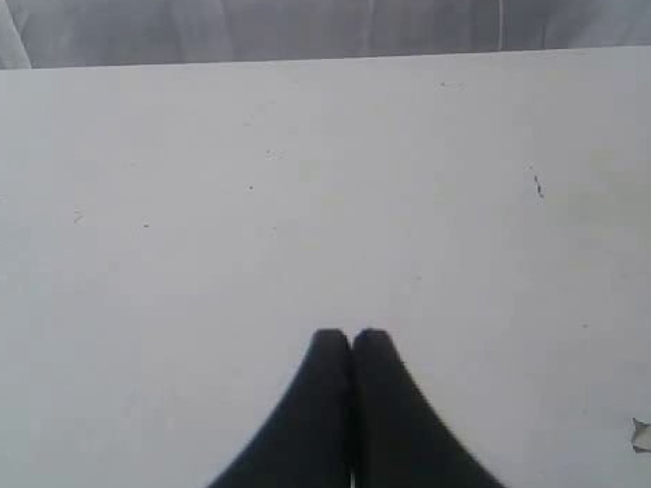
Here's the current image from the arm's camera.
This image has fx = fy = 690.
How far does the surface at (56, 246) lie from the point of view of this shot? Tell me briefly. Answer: Maybe 47.5cm.
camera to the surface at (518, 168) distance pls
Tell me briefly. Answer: 51.0cm, roughly.
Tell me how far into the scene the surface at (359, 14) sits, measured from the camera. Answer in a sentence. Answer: The surface at (359, 14) sits about 77.8cm away.
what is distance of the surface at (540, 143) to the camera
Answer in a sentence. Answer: That's 53.7cm.
